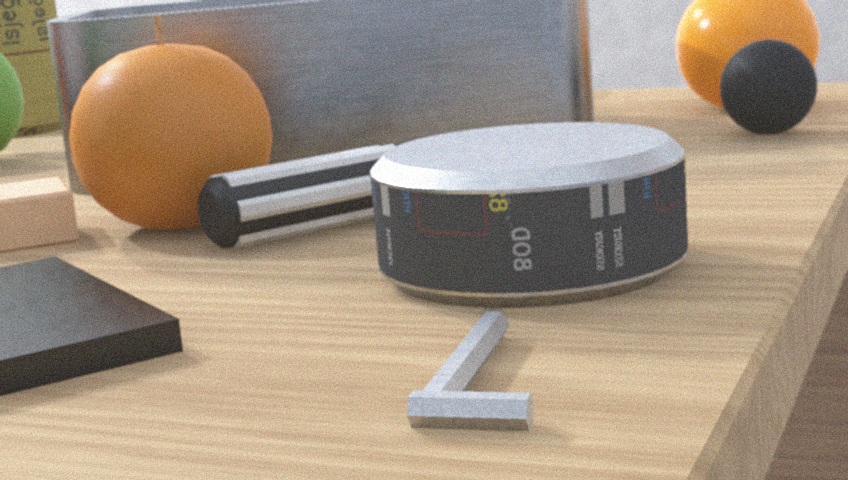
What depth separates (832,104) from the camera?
2.045 ft

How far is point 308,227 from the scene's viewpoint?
0.423 m

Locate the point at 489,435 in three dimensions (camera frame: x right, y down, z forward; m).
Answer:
(0.012, 0.037, 0.244)

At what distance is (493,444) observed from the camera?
24.0 centimetres

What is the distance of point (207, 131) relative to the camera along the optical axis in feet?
1.393

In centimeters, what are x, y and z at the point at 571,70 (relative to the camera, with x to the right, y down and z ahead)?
(6.2, -7.1, 55.1)

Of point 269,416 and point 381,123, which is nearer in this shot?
point 269,416

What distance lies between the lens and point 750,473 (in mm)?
266

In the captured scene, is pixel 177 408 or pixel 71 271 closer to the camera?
pixel 177 408

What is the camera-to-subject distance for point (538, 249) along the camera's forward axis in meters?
0.318

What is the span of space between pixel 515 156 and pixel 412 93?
8.24 inches

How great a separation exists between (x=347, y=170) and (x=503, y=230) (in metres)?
0.122

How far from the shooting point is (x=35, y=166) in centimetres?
63.2

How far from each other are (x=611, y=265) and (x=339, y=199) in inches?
5.04

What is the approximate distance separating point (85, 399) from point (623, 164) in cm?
13.9

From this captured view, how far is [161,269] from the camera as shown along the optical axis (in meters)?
0.398

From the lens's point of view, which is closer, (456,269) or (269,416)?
(269,416)
